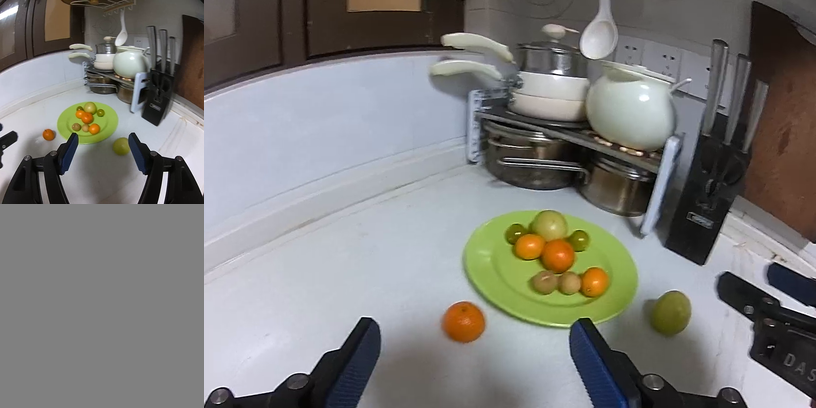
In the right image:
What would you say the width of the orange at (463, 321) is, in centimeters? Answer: I'd put it at 4.0 centimeters.
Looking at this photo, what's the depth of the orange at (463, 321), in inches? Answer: It's about 10.4 inches away.
